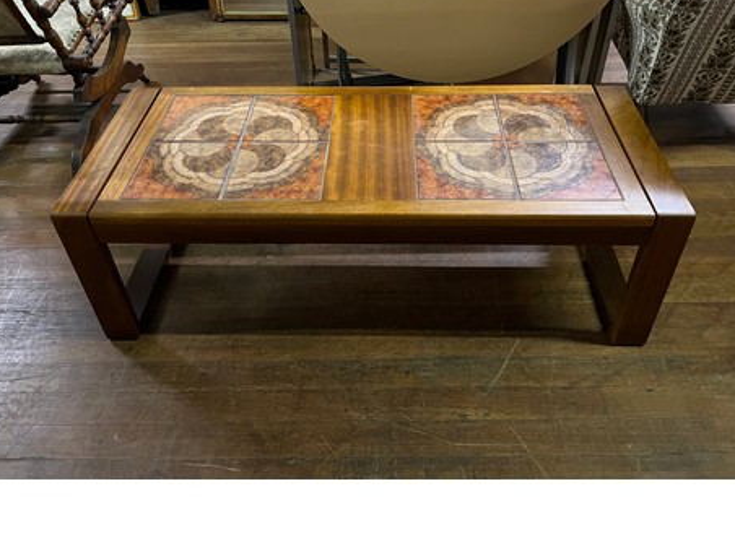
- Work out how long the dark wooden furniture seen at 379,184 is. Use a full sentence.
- Along its longest axis, the dark wooden furniture seen at 379,184 measures 1.23 metres.
